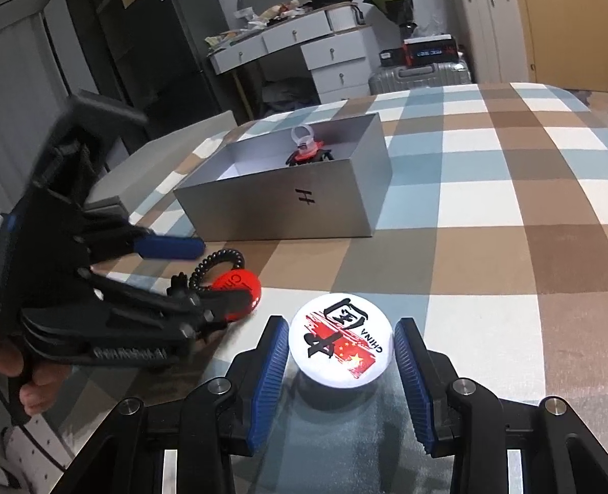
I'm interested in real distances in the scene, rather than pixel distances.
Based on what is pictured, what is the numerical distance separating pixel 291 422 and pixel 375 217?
0.525 feet

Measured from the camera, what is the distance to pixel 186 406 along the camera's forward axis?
0.069 m

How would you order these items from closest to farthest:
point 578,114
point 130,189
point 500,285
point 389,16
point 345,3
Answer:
point 500,285 → point 578,114 → point 130,189 → point 345,3 → point 389,16

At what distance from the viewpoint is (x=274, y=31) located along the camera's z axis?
1.456m

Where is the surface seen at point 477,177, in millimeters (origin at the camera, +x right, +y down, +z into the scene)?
(151, -62, 241)

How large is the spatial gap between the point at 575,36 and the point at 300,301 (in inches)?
91.25

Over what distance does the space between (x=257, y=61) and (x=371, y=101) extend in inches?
76.58

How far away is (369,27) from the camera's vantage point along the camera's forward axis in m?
1.511

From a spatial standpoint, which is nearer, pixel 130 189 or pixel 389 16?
pixel 130 189

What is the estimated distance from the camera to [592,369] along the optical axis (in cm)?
9.4

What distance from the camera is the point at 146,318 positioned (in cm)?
13.1

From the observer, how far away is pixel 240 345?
19.5 cm

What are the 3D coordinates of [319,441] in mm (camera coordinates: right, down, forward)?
(5, 92, 129)

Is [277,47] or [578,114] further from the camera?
[277,47]

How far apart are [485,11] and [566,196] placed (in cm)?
144.8

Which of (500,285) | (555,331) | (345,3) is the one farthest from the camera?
(345,3)

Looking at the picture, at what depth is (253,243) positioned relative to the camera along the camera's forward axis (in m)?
0.283

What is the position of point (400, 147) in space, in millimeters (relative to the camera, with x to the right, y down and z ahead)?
(108, -114, 334)

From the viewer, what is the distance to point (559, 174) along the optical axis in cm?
20.3

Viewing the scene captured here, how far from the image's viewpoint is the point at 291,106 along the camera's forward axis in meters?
1.900

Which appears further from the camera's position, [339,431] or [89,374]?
[89,374]

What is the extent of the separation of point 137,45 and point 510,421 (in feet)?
8.681
